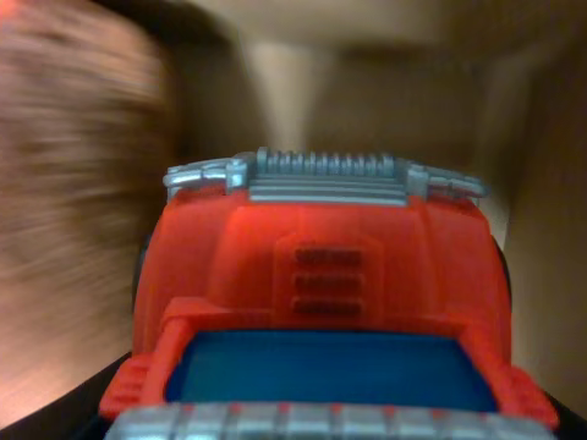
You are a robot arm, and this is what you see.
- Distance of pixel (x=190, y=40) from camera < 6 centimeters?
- No
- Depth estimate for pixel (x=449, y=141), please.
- About 14.1 centimeters
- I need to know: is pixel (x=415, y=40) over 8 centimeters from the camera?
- Yes
